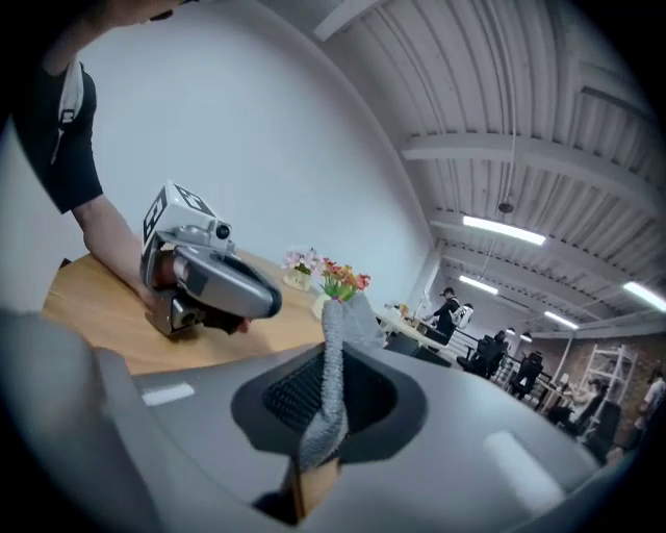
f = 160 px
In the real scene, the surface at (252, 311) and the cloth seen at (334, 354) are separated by 11.3cm, point to point.
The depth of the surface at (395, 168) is 201.6cm.
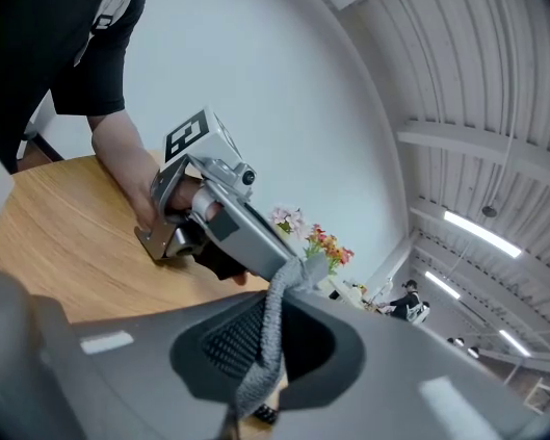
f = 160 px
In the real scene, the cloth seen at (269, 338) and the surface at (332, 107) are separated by 187.5cm, point to point.
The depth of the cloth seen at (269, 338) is 8.2cm.
